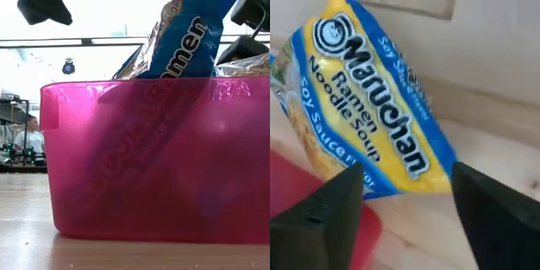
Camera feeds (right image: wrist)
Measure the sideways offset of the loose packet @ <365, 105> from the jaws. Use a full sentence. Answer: The left/right displacement of the loose packet @ <365, 105> relative to the tool tip is 24mm to the left.
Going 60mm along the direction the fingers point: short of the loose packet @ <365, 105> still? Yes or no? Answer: No.
